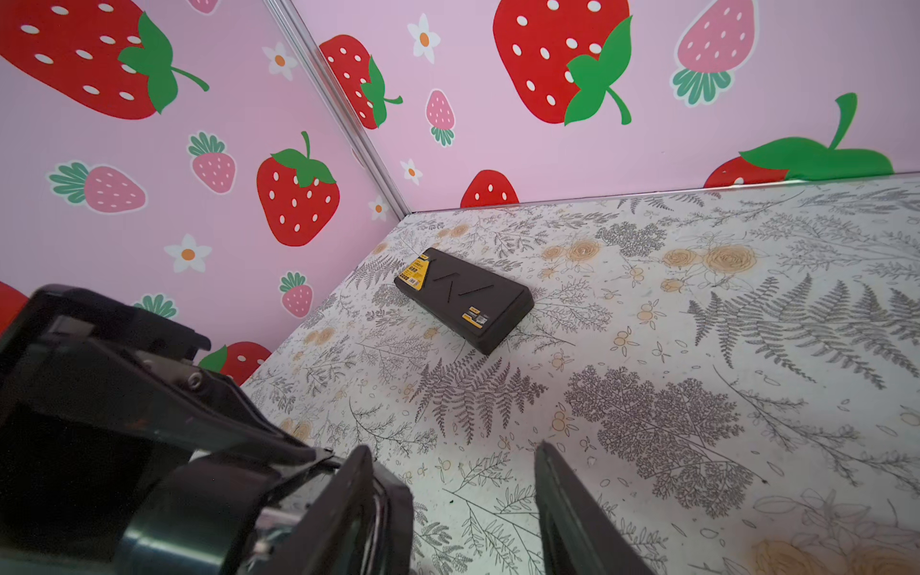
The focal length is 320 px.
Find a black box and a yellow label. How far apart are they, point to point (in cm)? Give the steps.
Black box: pixel (480, 304), depth ~ 39.6 cm
Yellow label: pixel (413, 274), depth ~ 52.8 cm
Gap in the image plane ~ 10.6 cm
Depth gap = 52.8 - 39.6 = 13.2 cm
Straight-line distance = sqrt(gap in the image plane**2 + depth gap**2) = sqrt(10.6**2 + 13.2**2) = 16.9 cm
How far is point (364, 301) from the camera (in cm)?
59.7
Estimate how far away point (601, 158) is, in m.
0.48
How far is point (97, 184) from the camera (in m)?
0.48
